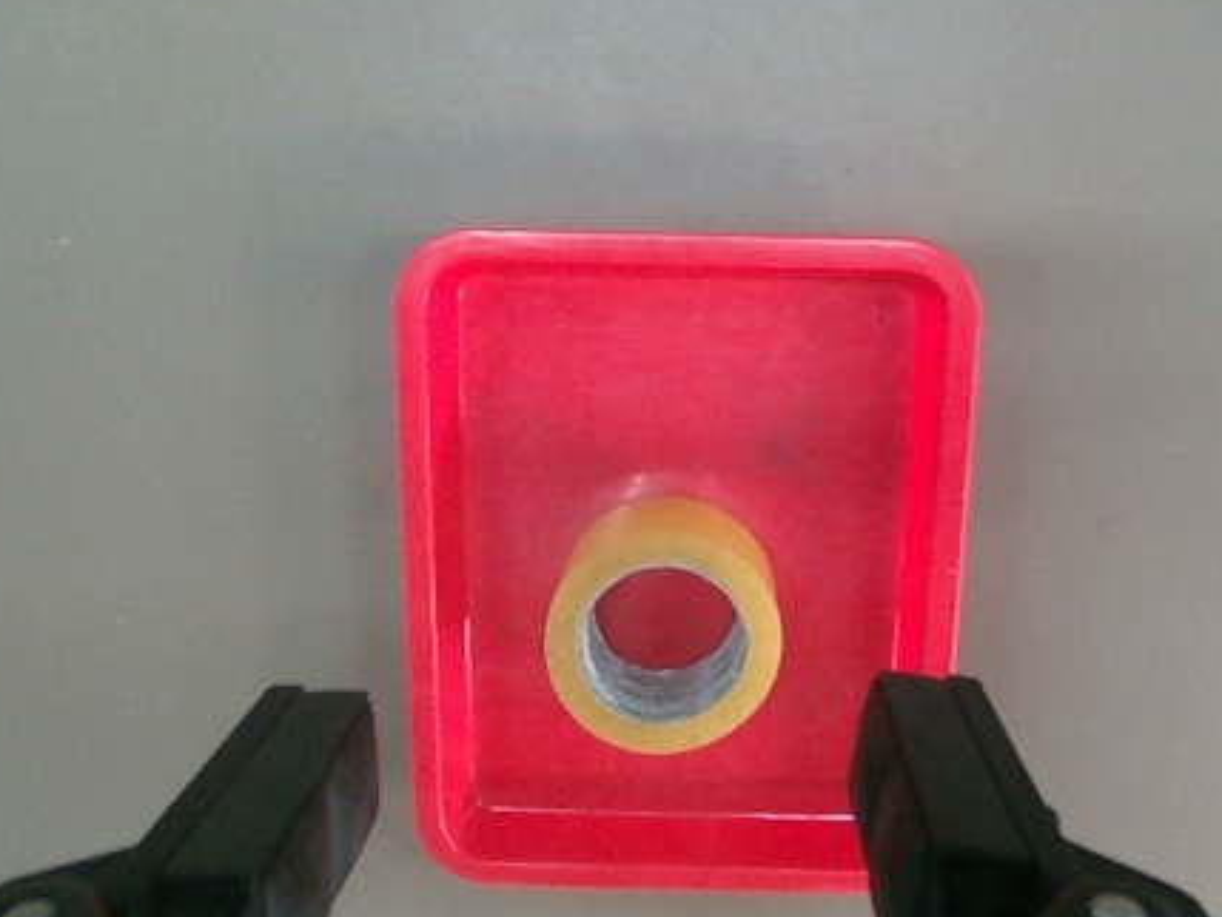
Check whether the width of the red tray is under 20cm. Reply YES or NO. NO
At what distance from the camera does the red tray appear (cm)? Approximately 54.9cm.
